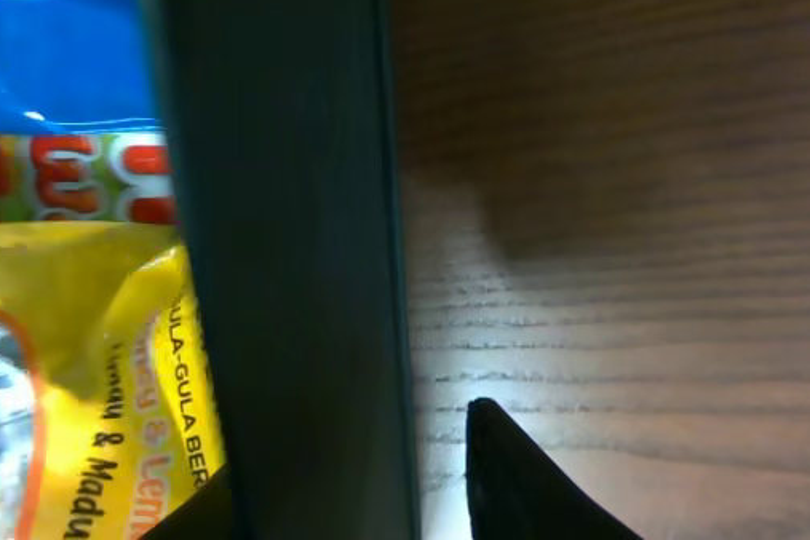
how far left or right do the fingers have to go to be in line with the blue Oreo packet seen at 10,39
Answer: Estimate: 6.1 centimeters left.
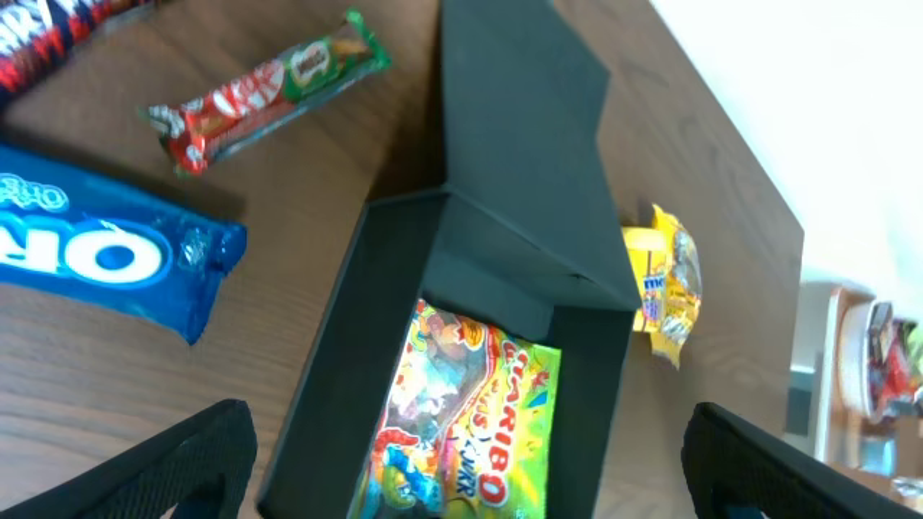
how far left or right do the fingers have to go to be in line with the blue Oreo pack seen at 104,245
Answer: Estimate: 13.6 centimeters left.
